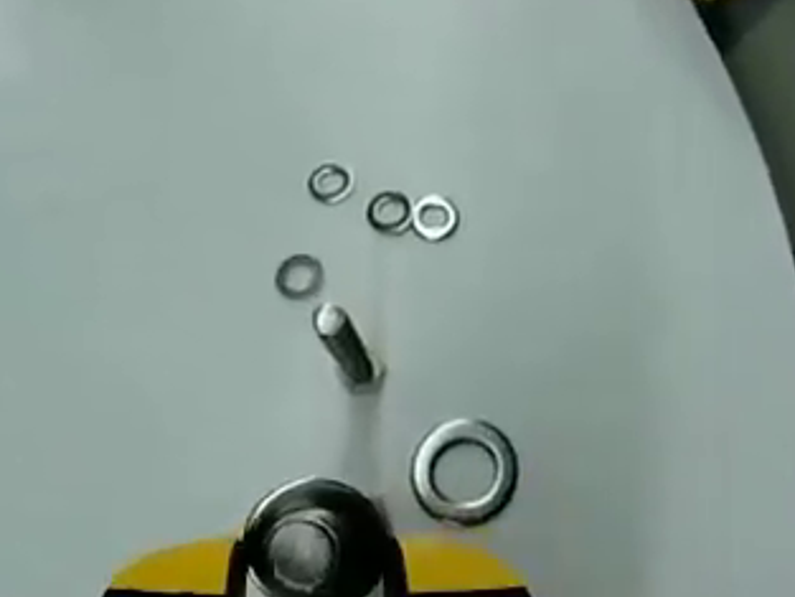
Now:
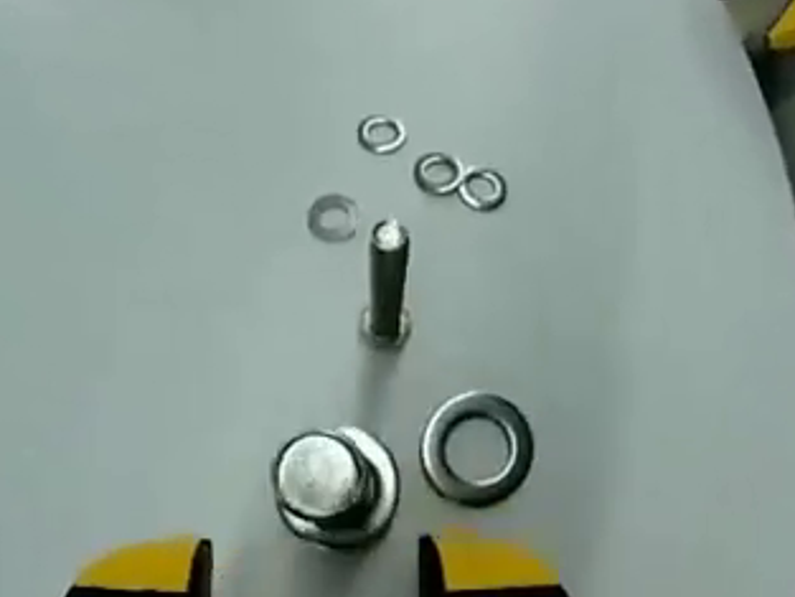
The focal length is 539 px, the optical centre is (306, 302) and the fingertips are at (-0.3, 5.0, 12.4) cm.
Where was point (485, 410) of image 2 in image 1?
[470, 435]
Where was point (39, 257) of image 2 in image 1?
[43, 353]
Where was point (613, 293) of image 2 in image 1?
[578, 298]
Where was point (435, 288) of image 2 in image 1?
[402, 328]
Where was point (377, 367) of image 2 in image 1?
[359, 407]
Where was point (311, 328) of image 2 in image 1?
[291, 381]
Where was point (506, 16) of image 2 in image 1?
[439, 26]
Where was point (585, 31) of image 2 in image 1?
[521, 25]
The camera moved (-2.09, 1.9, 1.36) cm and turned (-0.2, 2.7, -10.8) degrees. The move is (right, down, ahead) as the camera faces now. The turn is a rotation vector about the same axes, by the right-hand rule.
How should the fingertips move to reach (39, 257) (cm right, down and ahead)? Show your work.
In image 1: (43, 353)
Lens distortion: too large to triangulate
Depth ≈ 20.8 cm
Right of the camera ≈ -11.3 cm
Down from the camera ≈ -1.9 cm
From the fingertips = (right, down, depth) − fingertips = (-11.3, -1.9, 20.8) − (-0.3, 5.0, 12.4) = (-11.0, -6.9, 8.4) cm
Between the fingers? no
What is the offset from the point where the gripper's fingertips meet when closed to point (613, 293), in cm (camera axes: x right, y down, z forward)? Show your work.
In image 1: (578, 298)
Lens distortion: too large to triangulate
Depth ≈ 17.5 cm
Right of the camera ≈ 11.3 cm
Down from the camera ≈ -0.3 cm
From the fingertips = (right, down, depth) − fingertips = (11.3, -0.3, 17.5) − (-0.3, 5.0, 12.4) = (11.6, -5.3, 5.1) cm
Between the fingers? no
